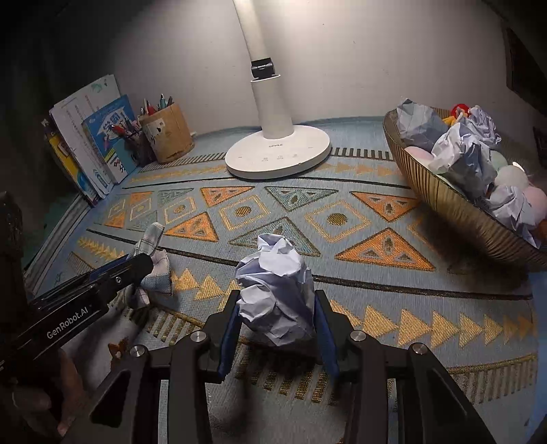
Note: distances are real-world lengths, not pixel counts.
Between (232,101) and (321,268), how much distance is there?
37.2 cm

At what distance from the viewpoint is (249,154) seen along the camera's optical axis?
28.3 cm

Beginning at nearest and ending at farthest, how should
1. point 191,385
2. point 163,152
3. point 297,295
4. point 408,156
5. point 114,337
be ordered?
point 191,385 < point 297,295 < point 408,156 < point 114,337 < point 163,152

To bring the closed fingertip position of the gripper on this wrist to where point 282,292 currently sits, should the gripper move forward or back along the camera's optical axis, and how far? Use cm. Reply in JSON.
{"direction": "back", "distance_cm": 3.2}

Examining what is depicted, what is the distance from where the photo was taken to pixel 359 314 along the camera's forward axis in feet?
0.430

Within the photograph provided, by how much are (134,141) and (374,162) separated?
1.742 feet

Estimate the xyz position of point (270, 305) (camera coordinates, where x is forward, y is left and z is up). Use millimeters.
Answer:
(94, 3, -29)

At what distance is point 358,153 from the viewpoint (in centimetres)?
26.2

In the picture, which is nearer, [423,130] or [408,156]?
[408,156]

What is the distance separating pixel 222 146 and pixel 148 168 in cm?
21.1

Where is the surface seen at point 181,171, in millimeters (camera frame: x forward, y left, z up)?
(344, 174, 130)

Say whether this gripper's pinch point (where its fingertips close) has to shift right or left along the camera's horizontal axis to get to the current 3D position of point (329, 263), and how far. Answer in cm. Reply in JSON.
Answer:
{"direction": "right", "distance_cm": 4.2}

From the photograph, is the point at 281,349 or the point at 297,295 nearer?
the point at 297,295

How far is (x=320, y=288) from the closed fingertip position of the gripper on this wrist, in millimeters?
38

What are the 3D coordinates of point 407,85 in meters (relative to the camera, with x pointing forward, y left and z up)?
(0.216, -0.210, 0.251)

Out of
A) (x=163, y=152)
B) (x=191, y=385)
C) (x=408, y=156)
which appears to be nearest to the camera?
(x=191, y=385)

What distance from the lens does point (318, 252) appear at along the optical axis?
0.565 feet

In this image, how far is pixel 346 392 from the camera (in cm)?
9.9

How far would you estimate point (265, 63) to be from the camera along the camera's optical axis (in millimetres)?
216

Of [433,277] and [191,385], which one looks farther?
[433,277]

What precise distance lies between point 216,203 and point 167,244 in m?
0.078

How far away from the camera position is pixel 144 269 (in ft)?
0.480

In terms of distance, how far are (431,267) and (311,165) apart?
0.180m

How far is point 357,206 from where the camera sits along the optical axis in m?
0.197

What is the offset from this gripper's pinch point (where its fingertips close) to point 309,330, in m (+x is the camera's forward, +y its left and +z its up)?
(-0.029, -0.016, -0.009)

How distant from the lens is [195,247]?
0.206m

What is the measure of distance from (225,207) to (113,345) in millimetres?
201
